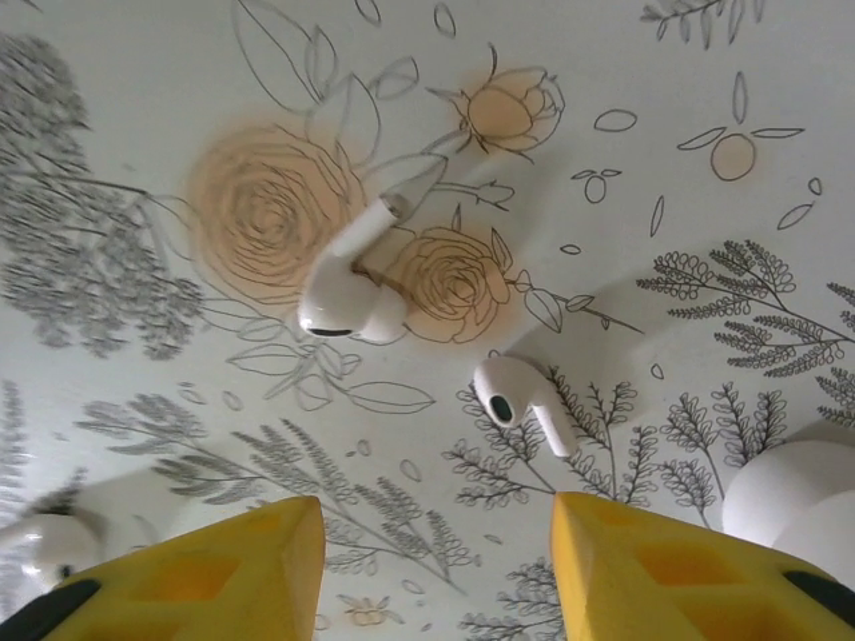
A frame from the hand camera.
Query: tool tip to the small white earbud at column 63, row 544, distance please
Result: around 107 millimetres
